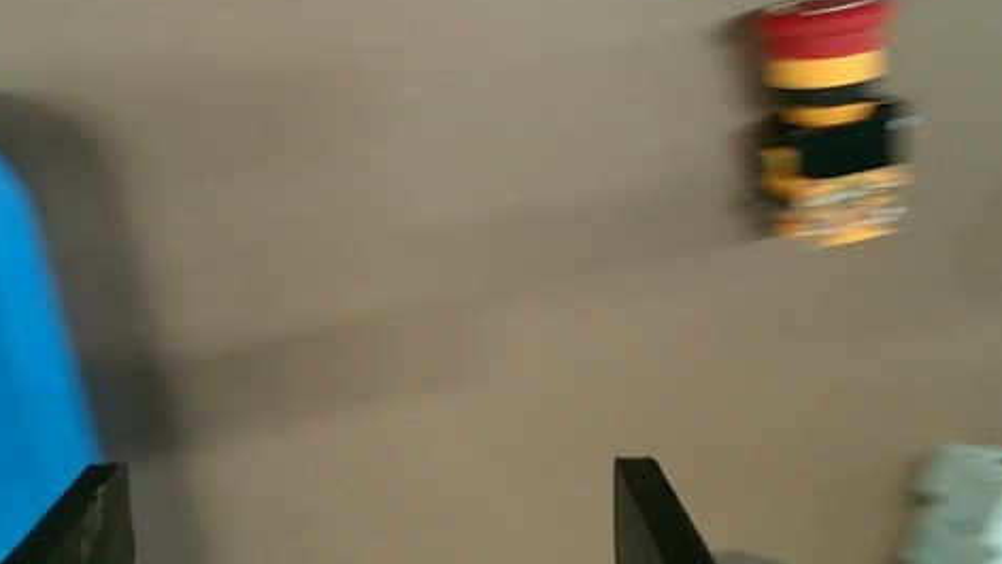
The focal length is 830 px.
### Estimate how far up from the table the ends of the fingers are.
The tips are 0.117 m up.

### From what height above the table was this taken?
It's 0.266 m up.

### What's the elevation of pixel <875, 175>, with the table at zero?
Its height is 0.028 m.

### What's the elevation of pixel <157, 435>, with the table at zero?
Its height is 0.000 m.

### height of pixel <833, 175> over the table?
It's 0.028 m up.

